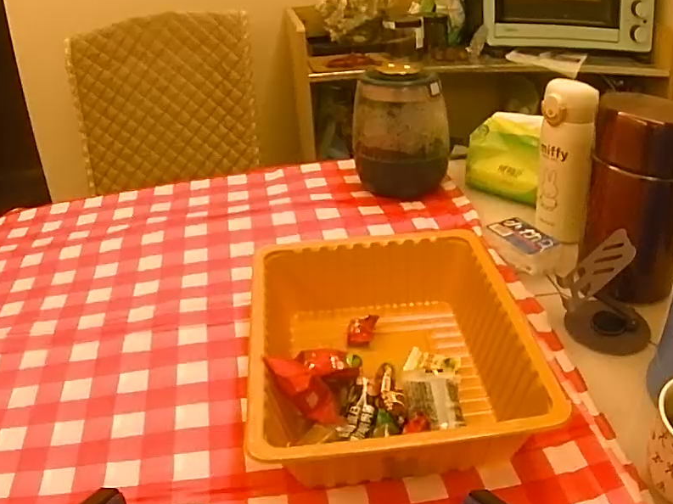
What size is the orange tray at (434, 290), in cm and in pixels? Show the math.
Physical size ~ 21.4 cm
Opposite edges: (249, 370), (537, 345)
Apparent size = sqrt((537 - 249)**2 + (370 - 345)**2) = 289 px
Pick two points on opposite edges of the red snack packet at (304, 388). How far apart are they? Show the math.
Physical size ~ 6.7 cm
Opposite edges: (275, 357), (337, 424)
Apparent size = sqrt((337 - 275)**2 + (424 - 357)**2) = 91 px
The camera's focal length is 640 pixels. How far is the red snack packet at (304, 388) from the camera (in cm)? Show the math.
Depth = focal length * physical size / apparent size = 640 * 6.7 / 91 = 47.1 cm
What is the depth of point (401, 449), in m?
0.387
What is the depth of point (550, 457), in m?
0.441
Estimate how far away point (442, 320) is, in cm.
58.9
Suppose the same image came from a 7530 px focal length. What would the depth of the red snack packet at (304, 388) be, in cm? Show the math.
Depth = focal length * physical size / apparent size = 7530 * 6.7 / 91 = 554.4 cm
